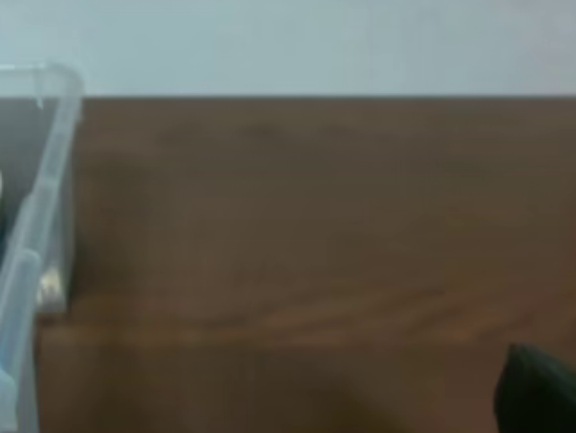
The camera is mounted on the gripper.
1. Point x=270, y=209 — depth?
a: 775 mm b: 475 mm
b
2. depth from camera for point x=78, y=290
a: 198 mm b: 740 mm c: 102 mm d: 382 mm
d
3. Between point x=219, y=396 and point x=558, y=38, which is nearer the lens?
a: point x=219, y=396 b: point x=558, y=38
a
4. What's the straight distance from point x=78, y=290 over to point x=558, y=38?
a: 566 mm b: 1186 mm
a
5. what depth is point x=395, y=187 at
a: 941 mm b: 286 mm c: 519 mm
c
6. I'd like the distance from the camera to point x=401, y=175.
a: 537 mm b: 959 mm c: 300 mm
a
